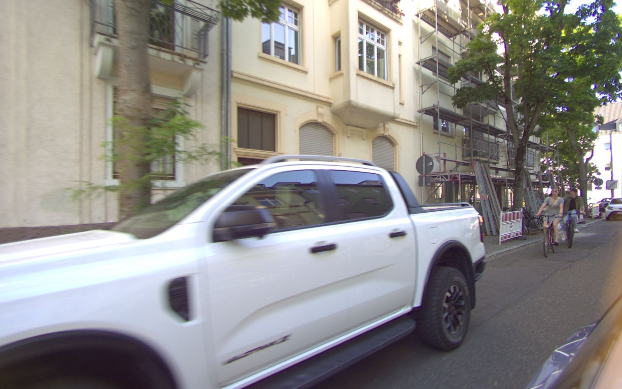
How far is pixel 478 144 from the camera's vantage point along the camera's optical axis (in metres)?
16.3

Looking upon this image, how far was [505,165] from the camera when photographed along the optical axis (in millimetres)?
17520

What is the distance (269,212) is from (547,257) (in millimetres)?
8162

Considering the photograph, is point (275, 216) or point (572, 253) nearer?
point (275, 216)

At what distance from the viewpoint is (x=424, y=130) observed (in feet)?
47.1

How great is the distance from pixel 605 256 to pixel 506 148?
14806 millimetres

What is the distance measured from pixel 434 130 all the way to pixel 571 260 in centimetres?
845

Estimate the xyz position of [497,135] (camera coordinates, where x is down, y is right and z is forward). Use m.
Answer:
(-3.22, 11.67, 19.68)

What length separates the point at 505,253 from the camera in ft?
29.7

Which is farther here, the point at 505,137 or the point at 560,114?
the point at 505,137

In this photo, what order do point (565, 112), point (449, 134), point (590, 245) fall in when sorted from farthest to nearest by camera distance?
point (565, 112) > point (449, 134) > point (590, 245)

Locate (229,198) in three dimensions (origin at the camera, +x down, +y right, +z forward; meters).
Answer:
(0.05, -0.47, 1.96)

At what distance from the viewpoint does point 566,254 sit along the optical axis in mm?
8420

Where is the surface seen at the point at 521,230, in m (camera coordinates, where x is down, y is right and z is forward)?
(1.61, 8.93, 13.39)

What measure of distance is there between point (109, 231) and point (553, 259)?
941 centimetres

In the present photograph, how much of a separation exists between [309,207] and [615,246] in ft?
37.9

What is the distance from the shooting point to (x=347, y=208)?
8.23 feet

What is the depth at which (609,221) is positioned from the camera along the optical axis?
18.9m

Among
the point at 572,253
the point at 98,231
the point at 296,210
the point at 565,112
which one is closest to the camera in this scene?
the point at 98,231

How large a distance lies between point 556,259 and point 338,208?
8006 mm

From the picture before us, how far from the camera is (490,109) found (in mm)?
18233

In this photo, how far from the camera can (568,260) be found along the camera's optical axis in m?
7.63

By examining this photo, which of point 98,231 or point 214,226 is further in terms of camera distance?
point 214,226
